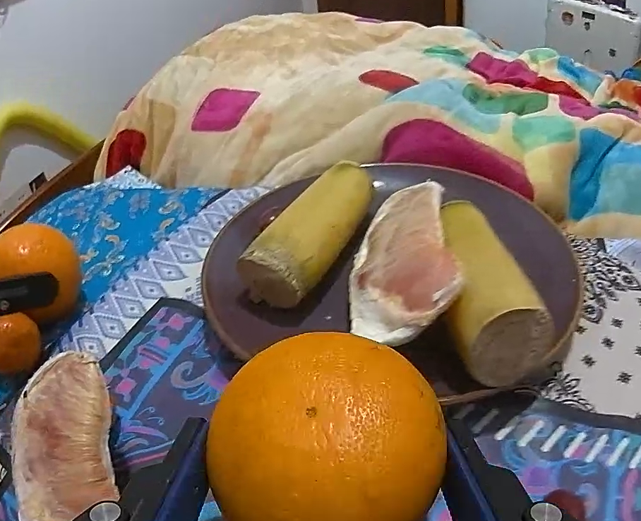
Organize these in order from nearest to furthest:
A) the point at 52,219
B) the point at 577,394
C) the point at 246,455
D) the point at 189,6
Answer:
the point at 246,455 < the point at 577,394 < the point at 52,219 < the point at 189,6

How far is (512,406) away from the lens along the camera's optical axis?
159 mm

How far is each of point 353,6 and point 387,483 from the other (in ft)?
9.236

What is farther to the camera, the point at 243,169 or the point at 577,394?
the point at 243,169

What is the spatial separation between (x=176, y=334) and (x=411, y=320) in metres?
0.124

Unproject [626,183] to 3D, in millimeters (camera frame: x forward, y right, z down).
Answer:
(381, 325, -94)

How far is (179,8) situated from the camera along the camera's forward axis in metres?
1.570

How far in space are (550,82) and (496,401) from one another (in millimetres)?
784

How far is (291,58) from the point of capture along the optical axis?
2.174 feet

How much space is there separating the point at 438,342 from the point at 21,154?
1.373 meters

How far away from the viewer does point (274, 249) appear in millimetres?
194

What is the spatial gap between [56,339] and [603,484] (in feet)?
0.915

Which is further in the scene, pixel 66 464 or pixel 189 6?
pixel 189 6

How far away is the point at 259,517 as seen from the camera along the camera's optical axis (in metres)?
0.083

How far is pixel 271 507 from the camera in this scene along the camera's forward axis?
0.272 feet

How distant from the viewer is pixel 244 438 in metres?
0.093

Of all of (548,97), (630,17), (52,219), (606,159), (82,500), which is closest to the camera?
(82,500)

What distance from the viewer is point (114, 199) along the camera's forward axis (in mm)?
341

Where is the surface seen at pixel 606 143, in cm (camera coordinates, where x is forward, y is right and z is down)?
(41.8, 32.8, -14.8)

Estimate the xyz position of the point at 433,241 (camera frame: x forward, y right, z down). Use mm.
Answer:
(179, 47, -9)

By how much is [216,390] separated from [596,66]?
5.333 ft

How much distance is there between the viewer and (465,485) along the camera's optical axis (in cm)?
8.2
